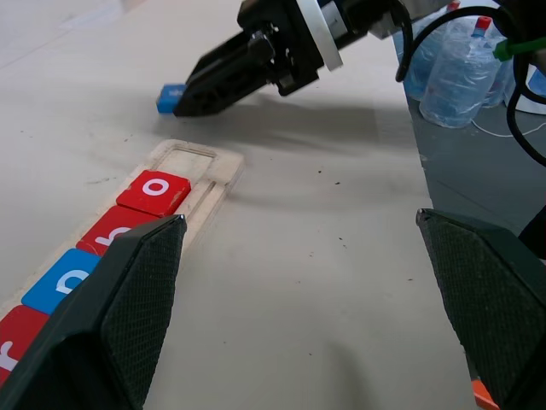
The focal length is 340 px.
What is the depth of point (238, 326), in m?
0.14
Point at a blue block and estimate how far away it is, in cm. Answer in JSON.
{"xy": [170, 98], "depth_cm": 23.4}
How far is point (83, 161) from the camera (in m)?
0.22
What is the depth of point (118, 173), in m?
0.22
